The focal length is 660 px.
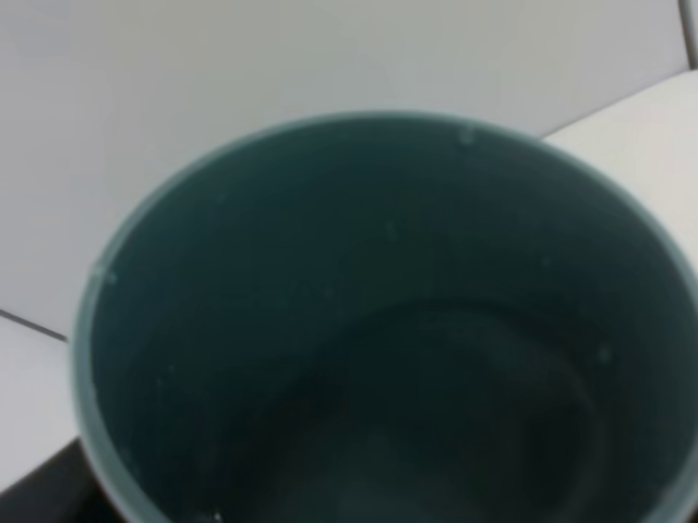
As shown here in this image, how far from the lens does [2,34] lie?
262 mm

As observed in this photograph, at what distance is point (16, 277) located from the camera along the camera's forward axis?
1.155 feet

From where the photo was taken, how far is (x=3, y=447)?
30.8 centimetres

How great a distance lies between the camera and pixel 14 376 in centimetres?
32.5
